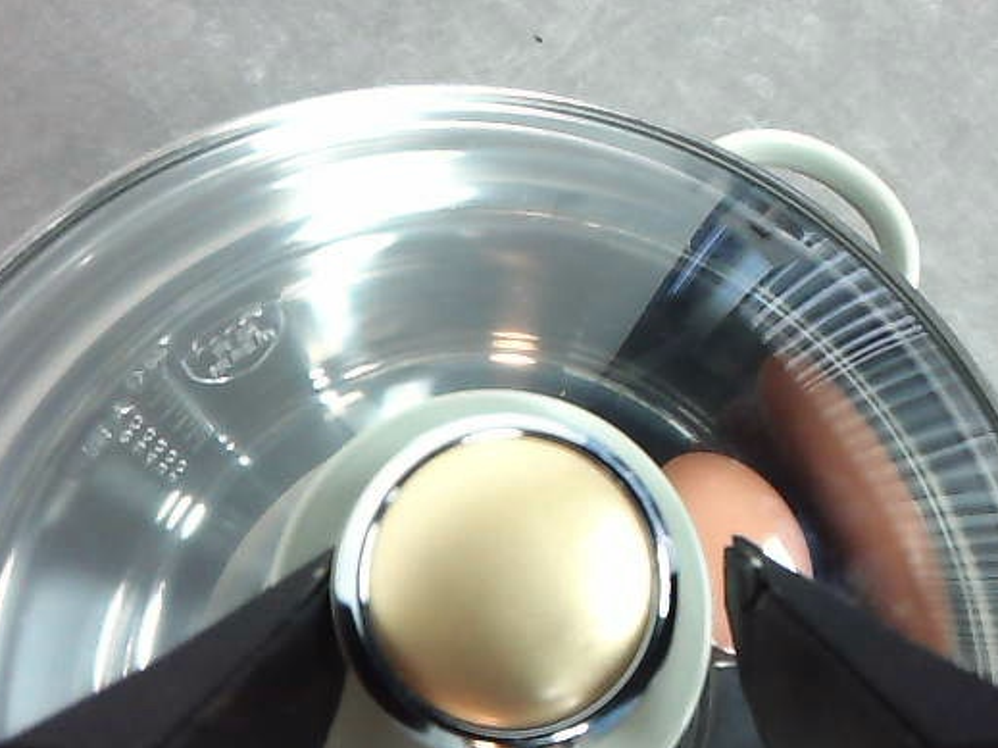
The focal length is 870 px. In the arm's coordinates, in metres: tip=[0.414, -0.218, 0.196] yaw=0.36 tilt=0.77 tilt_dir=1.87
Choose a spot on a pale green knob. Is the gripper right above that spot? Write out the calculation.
Pale green knob: pixel (512, 577)
Spot straight below the gripper: (540, 571)
Offset right in the image ≈ -0.005 m
Offset up in the image ≈ -0.004 m
Image right, in the arm's axes = (cos(yaw), sin(yaw)) = (cos(0.36), sin(0.36)) = (0.936, 0.352)
Image up, in the arm's axes = (-sin(yaw), cos(yaw)) = (-0.352, 0.936)
Move = offset right × image right + offset up × image up = -0.005 × (0.936, 0.352) + (-0.004) × (-0.352, 0.936) = (-0.003, -0.006) m
Target = tip + move = (0.414, -0.218) + (-0.003, -0.006) = (0.411, -0.224) m
Length of the move = √((-0.003)² + (-0.006)²) = 0.007 m
Lined up (within 0.02 m)? 0.007 < 0.02, so yes
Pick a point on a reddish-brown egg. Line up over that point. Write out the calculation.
Reddish-brown egg: pixel (743, 512)
Spot straight below the gripper: (540, 571)
Offset right in the image ≈ 0.063 m
Offset up in the image ≈ 0.039 m
Image right, in the arm's axes = (cos(yaw), sin(yaw)) = (cos(0.36), sin(0.36)) = (0.936, 0.352)
Image up, in the arm's axes = (-sin(yaw), cos(yaw)) = (-0.352, 0.936)
Move = offset right × image right + offset up × image up = 0.063 × (0.936, 0.352) + 0.039 × (-0.352, 0.936) = (0.045, 0.059) m
Target = tip + move = (0.414, -0.218) + (0.045, 0.059) = (0.459, -0.159) m
Length of the move = √(0.045² + 0.059²) = 0.074 m
Already lined up (within 0.02 m)? 0.074 ≥ 0.02, so no
